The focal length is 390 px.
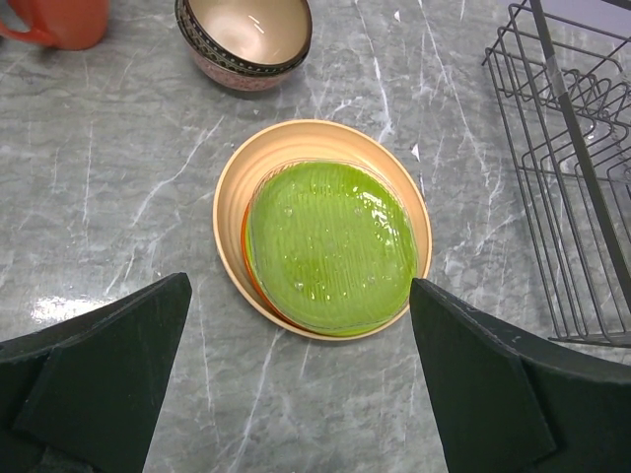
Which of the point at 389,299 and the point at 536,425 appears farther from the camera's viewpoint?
the point at 389,299

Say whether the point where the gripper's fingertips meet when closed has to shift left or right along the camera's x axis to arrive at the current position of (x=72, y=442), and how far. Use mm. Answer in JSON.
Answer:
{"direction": "left", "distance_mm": 45}

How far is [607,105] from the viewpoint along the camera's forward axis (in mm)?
576

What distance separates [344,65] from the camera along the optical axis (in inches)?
16.91

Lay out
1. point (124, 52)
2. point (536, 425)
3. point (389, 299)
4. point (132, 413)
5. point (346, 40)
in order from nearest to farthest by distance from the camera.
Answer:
point (536, 425)
point (132, 413)
point (389, 299)
point (124, 52)
point (346, 40)

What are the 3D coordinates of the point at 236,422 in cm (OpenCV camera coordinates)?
(-5.8, 13.6, 28.5)

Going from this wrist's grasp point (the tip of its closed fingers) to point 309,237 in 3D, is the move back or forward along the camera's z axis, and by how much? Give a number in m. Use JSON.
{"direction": "forward", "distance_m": 0.167}

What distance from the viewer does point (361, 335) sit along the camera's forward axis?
30.8 cm

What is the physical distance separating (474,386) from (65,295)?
0.928ft

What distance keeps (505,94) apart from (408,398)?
413mm

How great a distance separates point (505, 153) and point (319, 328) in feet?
1.13

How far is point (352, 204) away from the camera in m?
0.34

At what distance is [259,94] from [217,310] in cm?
21.5

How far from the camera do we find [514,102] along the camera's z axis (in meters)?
0.51

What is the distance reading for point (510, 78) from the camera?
0.48 meters

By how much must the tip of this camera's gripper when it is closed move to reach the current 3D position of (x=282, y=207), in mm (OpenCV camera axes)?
(-20, -43, 166)

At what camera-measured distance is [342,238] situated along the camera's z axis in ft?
1.07

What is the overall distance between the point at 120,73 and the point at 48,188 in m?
0.12

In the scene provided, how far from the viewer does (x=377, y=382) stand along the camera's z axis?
1.084 ft

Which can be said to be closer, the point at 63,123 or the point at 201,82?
the point at 63,123

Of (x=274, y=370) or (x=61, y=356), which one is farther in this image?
(x=274, y=370)

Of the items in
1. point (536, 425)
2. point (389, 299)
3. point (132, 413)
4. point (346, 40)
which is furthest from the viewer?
point (346, 40)

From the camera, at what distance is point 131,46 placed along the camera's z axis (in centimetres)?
34.9

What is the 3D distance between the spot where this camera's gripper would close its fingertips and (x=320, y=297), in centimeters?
15.4

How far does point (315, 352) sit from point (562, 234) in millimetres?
349

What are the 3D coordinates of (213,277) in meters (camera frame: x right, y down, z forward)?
(-0.081, 0.031, 0.312)

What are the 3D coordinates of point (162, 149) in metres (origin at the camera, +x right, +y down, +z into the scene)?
(-0.130, -0.077, 0.329)
